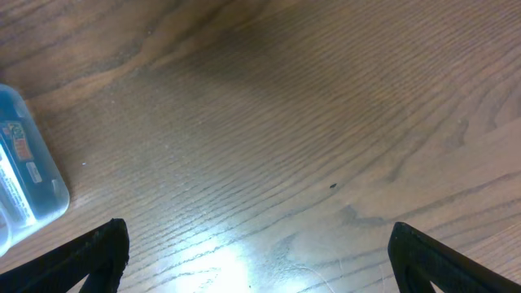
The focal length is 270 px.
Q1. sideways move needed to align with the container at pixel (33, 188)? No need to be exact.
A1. Left 0.16 metres.

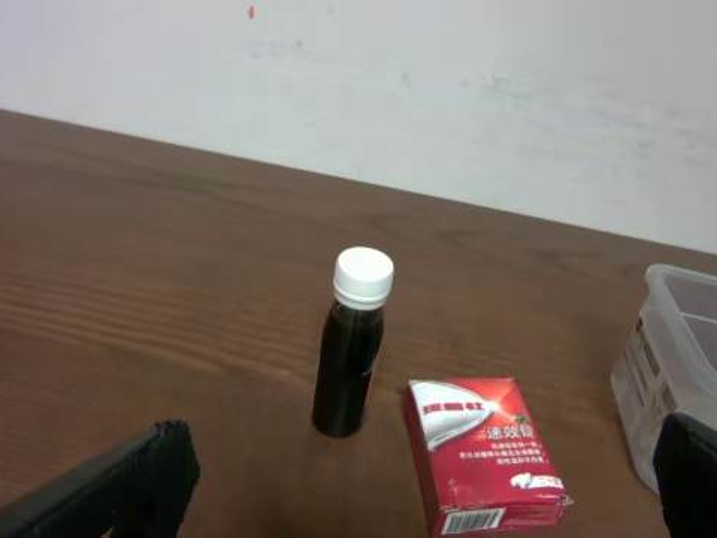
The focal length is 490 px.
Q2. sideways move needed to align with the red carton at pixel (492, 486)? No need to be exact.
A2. Right 0.04 metres.

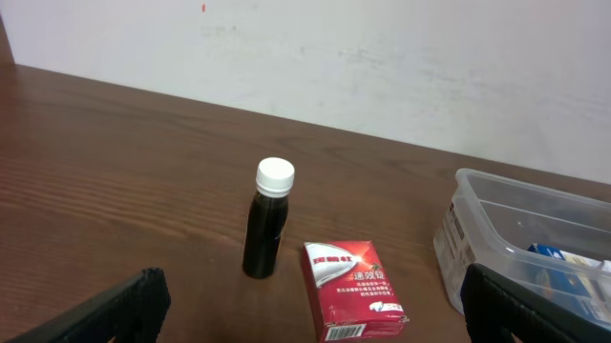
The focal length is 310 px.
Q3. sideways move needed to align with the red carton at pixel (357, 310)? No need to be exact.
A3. Right 0.04 metres.

